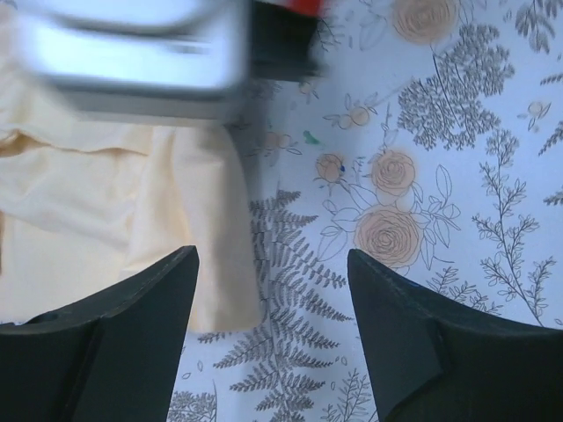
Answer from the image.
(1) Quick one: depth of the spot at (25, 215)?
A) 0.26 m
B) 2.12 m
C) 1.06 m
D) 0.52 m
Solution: A)
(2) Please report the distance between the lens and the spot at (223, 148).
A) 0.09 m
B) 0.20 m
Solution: B)
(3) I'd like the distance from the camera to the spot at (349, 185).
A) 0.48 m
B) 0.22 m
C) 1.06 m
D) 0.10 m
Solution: B)
